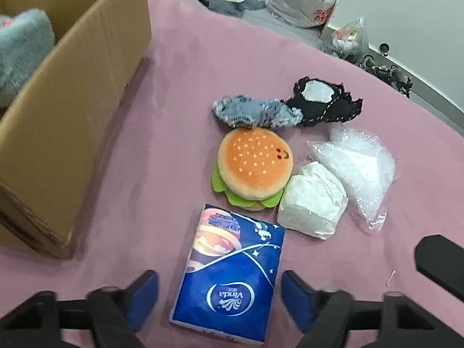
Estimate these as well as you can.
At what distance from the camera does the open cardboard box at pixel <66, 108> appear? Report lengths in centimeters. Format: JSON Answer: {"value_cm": 11.3}
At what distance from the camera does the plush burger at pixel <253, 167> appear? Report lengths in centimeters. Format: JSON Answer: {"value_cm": 16.8}
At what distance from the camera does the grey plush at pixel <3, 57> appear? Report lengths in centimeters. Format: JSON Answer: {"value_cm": 13.8}
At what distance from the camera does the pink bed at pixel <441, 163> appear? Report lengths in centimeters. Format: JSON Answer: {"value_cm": 23.0}
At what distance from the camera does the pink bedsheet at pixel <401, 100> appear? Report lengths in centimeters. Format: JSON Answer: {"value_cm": 25.7}
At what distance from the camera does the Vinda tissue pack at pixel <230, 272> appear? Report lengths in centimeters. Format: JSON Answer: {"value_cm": 14.7}
